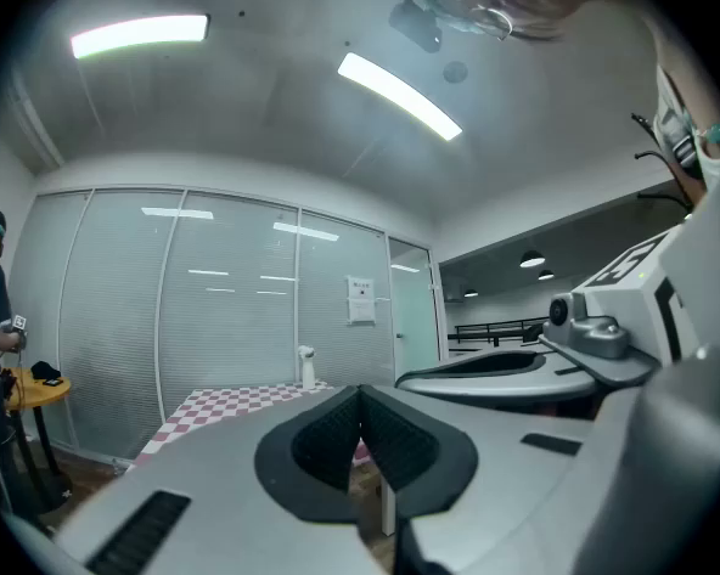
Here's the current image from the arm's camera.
I'm trying to figure out if the spot at pixel (394, 238) or the spot at pixel (279, 282) is closer to the camera. Which? The spot at pixel (279, 282)
By what amount is the spot at pixel (502, 226) deeper than the white bottle near (308, 367)? Give it in metres. 0.77 m
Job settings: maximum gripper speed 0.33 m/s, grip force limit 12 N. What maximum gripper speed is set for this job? The maximum gripper speed is set to 0.33 m/s.
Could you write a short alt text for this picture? A wide-angle view past a grey gripper's black-padded jaws toward a table in a room with glass partitions.
Judge whether the spot at pixel (316, 296) lies more than 0.7 m away from the camera. Reply YES or NO. YES
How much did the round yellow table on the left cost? I can't tell its price from the photo.
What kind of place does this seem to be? It looks like an indoor office or lab space with glass partition walls and bright ceiling lights.
